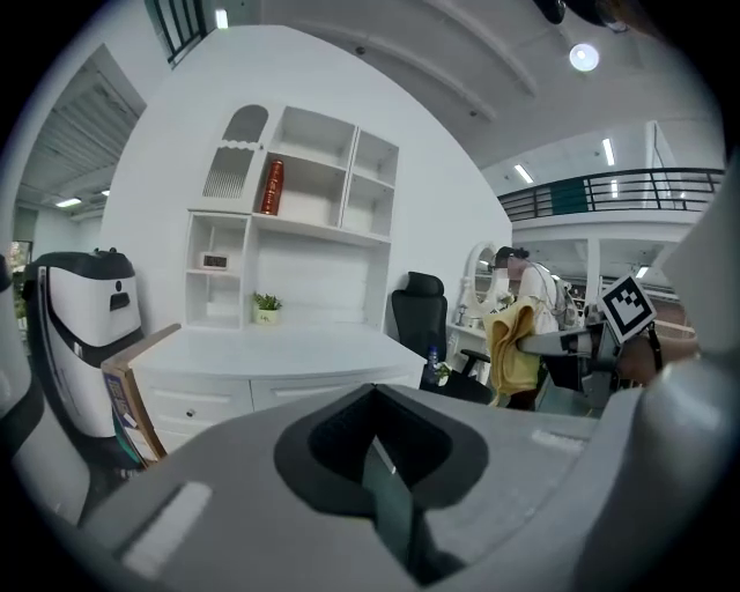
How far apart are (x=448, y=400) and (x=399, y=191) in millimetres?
1347

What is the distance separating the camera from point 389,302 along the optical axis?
3.882ft

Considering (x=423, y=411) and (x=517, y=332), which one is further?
(x=517, y=332)

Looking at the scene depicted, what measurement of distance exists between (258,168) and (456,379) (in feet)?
5.346

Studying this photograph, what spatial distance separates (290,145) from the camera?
2.565ft

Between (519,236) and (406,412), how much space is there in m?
4.711

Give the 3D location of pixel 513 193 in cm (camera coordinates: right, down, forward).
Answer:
(341.6, -249.4, 313.2)

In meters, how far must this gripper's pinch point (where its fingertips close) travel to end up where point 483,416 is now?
0.065

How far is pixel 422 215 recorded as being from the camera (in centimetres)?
124.5

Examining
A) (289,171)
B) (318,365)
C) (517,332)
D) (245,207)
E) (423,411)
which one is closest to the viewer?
(423,411)

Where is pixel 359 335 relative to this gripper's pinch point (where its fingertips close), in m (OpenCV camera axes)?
(-0.073, 0.144, 0.759)

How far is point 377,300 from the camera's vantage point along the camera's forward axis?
40.25 inches

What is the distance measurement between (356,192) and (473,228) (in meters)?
1.241

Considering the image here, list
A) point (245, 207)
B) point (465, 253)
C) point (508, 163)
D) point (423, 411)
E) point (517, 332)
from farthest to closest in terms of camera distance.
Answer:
1. point (508, 163)
2. point (465, 253)
3. point (245, 207)
4. point (517, 332)
5. point (423, 411)

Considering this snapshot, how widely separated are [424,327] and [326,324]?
690mm

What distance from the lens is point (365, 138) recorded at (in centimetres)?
79.9

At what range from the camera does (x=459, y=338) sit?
1333mm

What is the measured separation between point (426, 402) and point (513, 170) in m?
5.476

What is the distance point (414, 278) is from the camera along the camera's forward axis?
1.193 metres

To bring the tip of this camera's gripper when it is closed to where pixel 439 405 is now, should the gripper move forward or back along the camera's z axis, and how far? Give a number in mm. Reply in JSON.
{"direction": "back", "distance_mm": 35}

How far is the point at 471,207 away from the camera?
1.496 meters

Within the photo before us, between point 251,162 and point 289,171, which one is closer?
point 251,162

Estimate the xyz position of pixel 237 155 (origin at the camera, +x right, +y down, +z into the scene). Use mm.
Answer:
(-582, -616, 517)

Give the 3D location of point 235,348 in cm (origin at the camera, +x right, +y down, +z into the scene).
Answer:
(-47.1, 17.8, 49.9)

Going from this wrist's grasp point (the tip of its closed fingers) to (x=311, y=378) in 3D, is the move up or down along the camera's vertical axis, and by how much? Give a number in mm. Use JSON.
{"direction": "down", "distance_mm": 182}

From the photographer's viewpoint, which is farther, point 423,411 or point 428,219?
point 428,219

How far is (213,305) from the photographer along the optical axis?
2.405 ft
